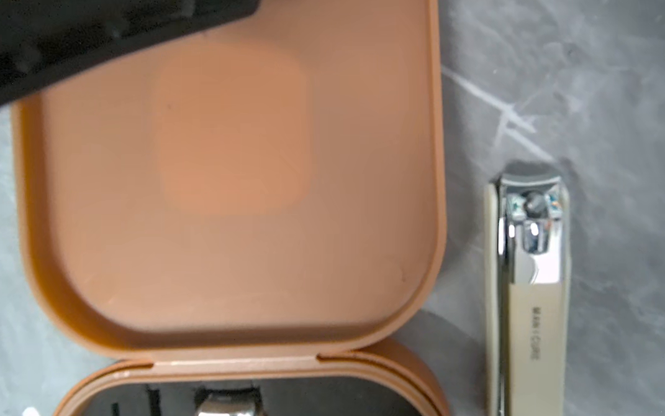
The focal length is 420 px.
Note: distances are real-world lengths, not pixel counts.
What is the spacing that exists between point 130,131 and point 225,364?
0.197 feet

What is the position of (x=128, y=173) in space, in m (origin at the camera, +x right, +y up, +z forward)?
(-0.051, 0.007, 0.113)

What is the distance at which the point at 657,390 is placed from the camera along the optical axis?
107 millimetres

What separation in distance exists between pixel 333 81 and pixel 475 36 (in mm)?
39

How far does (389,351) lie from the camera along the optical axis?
10.6 centimetres

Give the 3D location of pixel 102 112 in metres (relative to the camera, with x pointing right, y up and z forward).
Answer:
(-0.057, 0.021, 0.114)

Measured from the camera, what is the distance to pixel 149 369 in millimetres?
105

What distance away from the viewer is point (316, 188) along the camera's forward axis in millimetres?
107

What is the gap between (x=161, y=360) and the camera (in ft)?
0.35

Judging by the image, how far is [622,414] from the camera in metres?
0.11

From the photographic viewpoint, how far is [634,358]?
10.8 centimetres

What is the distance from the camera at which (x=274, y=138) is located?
10.8cm

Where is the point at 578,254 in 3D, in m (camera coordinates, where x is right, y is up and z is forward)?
(0.068, -0.012, 0.109)

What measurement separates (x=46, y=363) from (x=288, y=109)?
0.10m

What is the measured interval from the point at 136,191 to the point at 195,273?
0.97 inches

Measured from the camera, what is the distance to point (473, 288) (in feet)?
0.37

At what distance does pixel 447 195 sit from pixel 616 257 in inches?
1.93
